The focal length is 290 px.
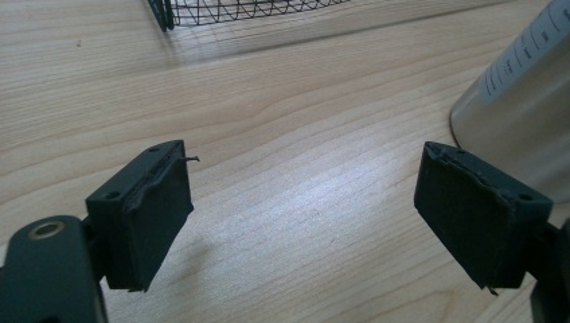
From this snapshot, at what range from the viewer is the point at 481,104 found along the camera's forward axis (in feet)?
0.536

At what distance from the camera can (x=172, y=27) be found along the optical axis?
0.615 ft

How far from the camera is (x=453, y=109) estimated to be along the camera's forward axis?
0.629 feet

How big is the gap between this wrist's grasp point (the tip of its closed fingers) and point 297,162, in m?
0.045

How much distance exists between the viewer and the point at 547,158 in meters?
0.142

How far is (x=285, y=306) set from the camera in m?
0.119

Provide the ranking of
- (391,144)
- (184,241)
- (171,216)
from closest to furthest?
(171,216) → (184,241) → (391,144)

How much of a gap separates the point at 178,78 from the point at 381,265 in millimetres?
152

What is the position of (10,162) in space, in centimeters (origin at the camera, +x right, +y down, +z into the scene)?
(-12.6, 0.0, 13.3)

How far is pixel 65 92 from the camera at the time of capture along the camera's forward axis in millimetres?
158

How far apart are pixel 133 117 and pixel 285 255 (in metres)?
0.108

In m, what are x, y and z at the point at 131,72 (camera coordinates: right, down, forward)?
(-0.092, -0.053, 0.173)

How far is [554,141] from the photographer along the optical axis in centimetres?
13.6

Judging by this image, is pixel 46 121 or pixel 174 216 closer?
pixel 174 216

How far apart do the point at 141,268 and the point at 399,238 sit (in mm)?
116

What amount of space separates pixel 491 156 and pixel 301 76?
121mm

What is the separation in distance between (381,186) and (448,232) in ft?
0.232

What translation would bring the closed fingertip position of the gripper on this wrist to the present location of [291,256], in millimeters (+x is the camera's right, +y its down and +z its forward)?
(-7, 40, 18)

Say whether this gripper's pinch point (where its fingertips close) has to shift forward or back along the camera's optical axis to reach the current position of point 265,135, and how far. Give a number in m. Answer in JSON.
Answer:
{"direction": "forward", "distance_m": 0.051}

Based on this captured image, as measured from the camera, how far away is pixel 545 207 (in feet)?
0.210

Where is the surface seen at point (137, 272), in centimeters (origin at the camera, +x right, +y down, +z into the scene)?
(-3.6, 2.7, 7.1)

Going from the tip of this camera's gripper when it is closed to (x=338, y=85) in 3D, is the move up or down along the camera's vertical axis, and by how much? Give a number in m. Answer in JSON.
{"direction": "up", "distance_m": 0.053}

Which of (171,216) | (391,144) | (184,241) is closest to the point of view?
(171,216)

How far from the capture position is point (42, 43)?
174 millimetres

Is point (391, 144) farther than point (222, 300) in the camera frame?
Yes

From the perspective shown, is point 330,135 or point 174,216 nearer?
point 174,216

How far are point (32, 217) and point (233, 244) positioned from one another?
0.279ft
